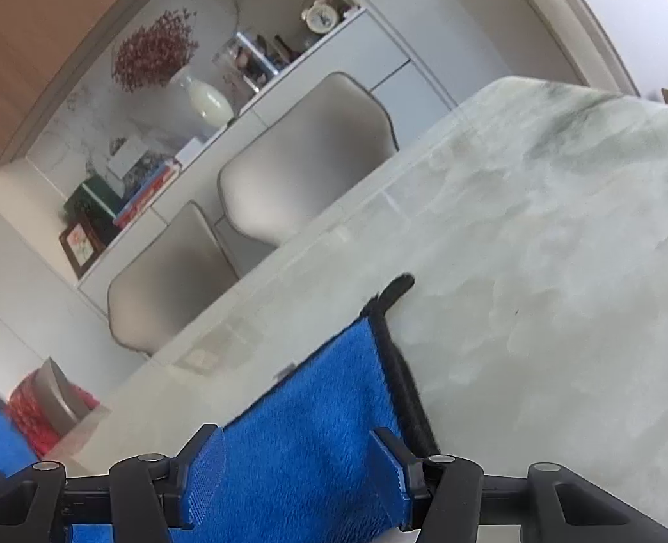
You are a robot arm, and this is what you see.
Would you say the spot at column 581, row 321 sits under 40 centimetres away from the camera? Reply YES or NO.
YES
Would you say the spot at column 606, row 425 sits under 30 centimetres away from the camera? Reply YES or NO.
YES
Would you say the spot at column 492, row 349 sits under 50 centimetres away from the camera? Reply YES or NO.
YES
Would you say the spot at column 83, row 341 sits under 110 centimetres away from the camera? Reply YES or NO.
NO
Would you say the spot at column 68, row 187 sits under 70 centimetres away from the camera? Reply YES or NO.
NO
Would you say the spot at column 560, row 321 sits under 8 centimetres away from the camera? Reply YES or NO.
NO
